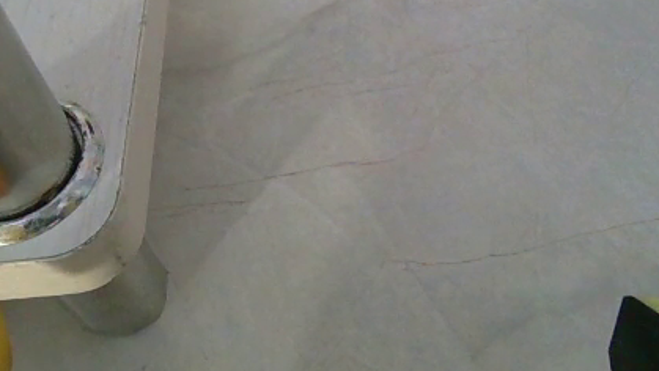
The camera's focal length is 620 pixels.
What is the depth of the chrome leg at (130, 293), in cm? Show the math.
Actual span ~ 2.3 cm
Endpoints: (85, 325), (165, 270)
Span in pixels = sqrt((165 - 85)**2 + (325 - 270)**2) = 97 px
Distance from the camera = focal length * actual span / span in pixels = 620 * 2.3 / 97 = 14.7 cm
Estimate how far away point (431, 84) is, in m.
0.201
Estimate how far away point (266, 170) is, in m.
0.186
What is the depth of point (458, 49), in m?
0.209
